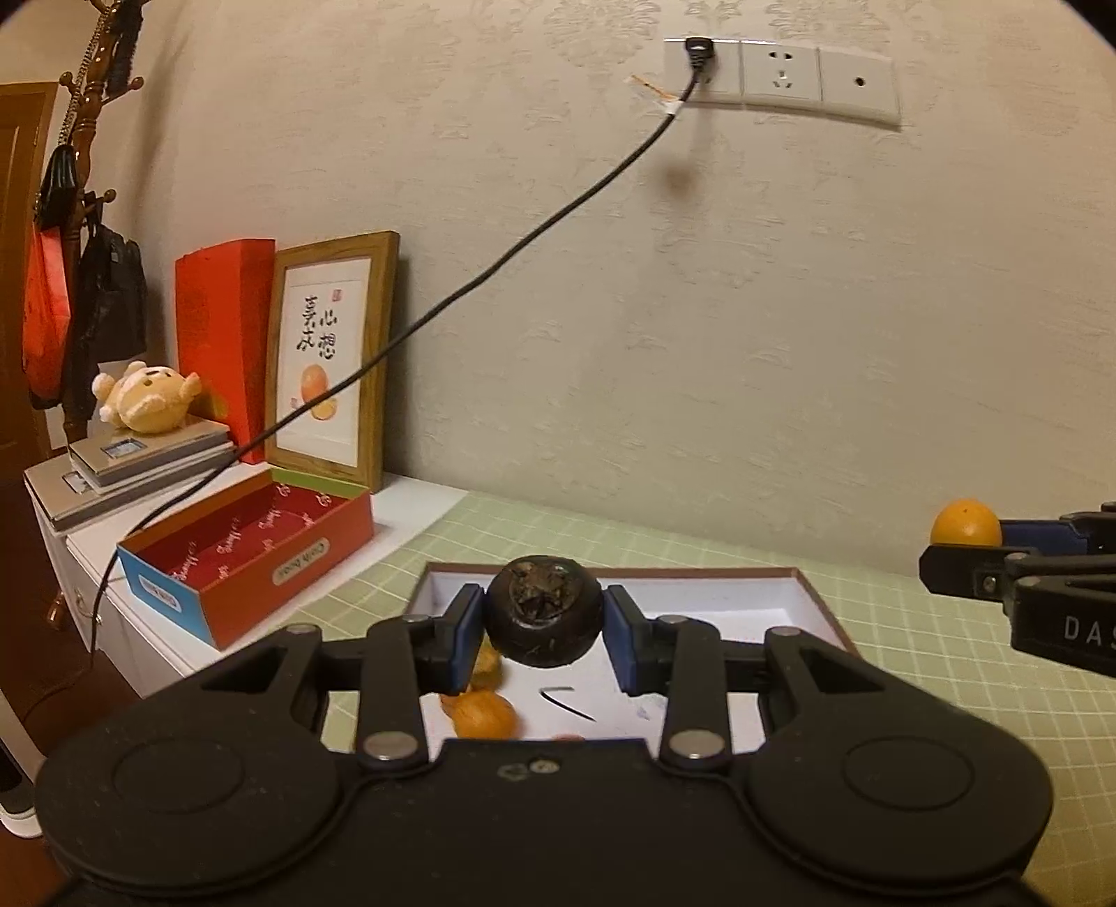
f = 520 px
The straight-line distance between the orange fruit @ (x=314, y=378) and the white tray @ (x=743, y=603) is 624 millimetres.
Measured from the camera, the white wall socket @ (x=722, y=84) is 412 millimetres away.
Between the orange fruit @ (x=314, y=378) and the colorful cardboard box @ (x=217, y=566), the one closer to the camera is the colorful cardboard box.
